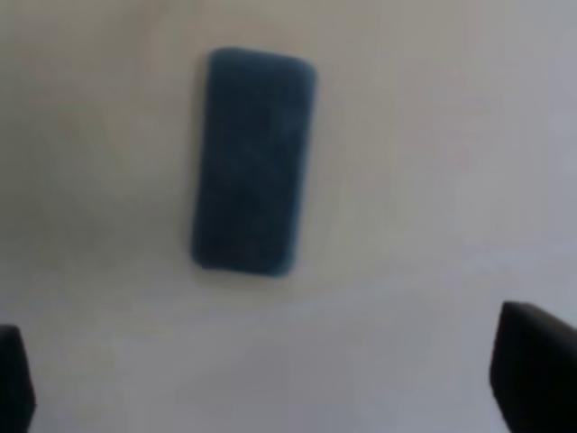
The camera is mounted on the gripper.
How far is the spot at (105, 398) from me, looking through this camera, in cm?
The depth is 32 centimeters.
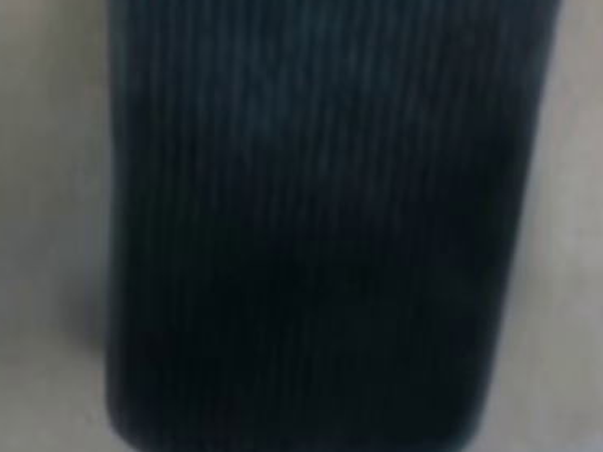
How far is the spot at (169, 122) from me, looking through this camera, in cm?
The depth is 13 centimeters.
